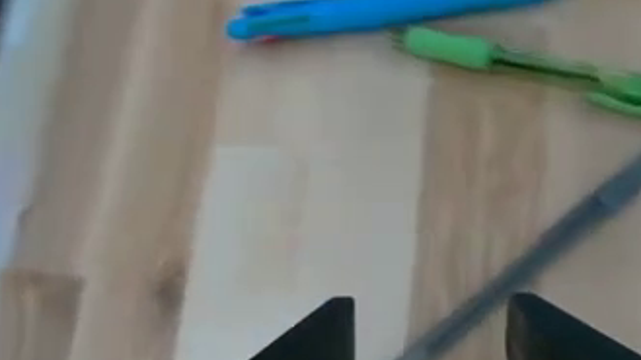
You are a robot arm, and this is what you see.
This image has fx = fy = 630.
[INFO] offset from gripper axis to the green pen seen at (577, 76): Right by 7 cm, then up by 2 cm
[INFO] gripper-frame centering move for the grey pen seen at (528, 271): Right by 4 cm, then down by 4 cm
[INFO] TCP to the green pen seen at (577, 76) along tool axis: 15 cm
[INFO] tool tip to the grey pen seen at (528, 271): 13 cm
